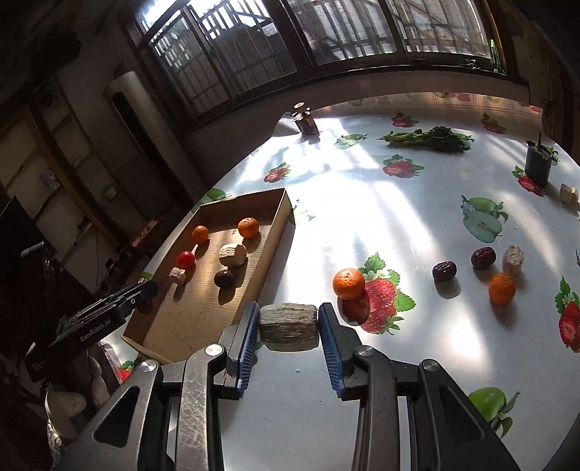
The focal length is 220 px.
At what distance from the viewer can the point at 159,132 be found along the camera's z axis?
1490 mm

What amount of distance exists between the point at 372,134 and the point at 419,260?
0.387 meters

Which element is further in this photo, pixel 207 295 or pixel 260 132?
pixel 260 132

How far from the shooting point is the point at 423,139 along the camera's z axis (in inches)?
13.37

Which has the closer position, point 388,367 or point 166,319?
point 388,367

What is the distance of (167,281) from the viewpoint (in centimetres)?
35.2

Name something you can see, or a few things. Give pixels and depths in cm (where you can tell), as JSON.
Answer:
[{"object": "small dark bottle", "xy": [306, 121], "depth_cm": 58.6}, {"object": "black pot", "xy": [538, 165]}, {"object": "beige layered chunk", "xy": [289, 327], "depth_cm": 10.4}, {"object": "round table", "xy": [362, 202], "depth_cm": 30.9}, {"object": "tray", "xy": [270, 249], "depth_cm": 29.0}]

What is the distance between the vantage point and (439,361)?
14.0 centimetres

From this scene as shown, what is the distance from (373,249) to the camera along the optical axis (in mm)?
247

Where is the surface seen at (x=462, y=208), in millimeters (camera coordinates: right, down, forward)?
(237, -56, 226)

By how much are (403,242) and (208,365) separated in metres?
0.241

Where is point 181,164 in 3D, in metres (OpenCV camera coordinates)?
(-0.950, -0.774, 1.734)

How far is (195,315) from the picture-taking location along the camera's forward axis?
281 mm

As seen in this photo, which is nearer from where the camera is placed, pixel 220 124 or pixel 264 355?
pixel 264 355

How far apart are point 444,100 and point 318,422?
714mm

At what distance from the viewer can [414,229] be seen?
24.1cm

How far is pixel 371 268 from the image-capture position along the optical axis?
0.232m

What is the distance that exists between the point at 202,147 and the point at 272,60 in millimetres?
1001
